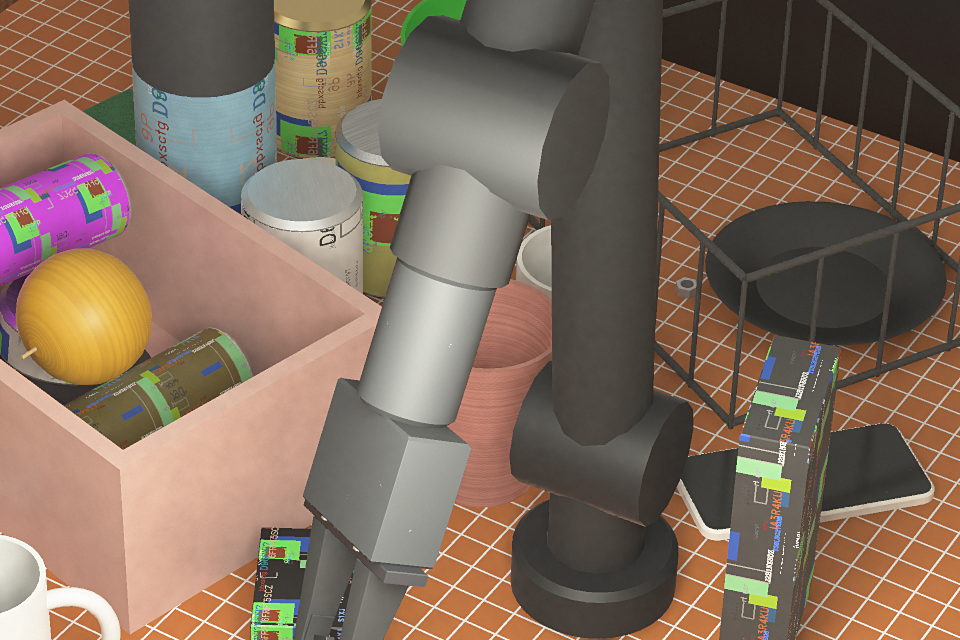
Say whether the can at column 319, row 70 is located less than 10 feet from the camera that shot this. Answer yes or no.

Yes

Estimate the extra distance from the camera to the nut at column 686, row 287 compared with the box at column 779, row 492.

My estimate is 1.2 feet.

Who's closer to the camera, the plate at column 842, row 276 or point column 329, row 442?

Looks like point column 329, row 442.

